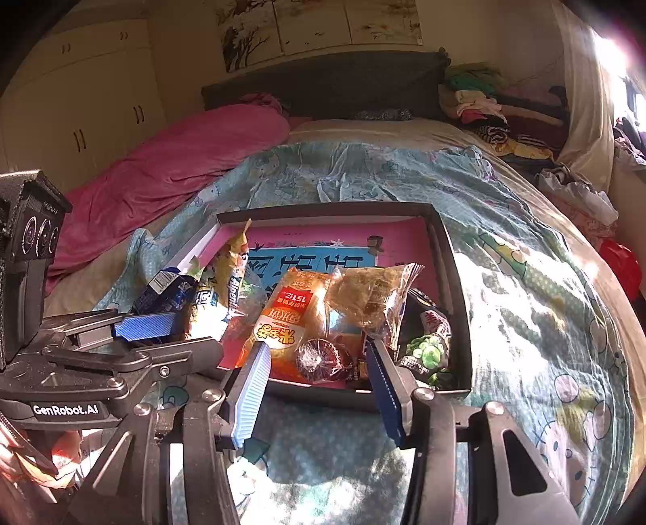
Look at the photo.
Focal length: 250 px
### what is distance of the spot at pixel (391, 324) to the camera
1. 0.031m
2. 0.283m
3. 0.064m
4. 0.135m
4. 0.135m

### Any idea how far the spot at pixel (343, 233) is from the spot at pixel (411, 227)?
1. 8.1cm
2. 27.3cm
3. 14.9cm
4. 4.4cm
1. 8.1cm

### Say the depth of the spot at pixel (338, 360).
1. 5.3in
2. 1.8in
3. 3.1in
1. 5.3in

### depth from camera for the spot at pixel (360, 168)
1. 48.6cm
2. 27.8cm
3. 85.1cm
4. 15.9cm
1. 48.6cm

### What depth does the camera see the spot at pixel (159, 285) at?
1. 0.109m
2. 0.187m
2. 0.187m

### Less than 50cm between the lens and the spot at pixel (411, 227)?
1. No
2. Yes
2. Yes

